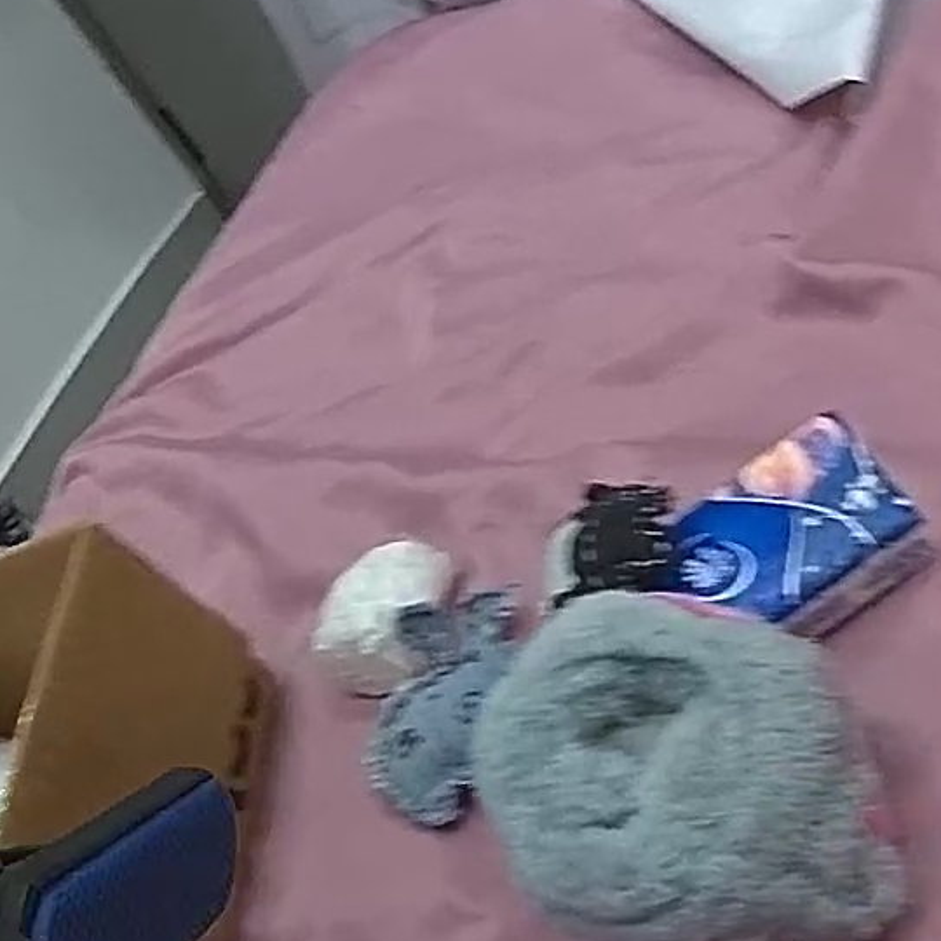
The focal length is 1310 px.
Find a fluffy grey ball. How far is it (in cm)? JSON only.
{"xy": [683, 802], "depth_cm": 26.0}
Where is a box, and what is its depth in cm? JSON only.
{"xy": [74, 663], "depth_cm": 35.0}
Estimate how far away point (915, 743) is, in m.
0.30
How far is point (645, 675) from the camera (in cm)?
27.8
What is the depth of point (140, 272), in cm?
170.6
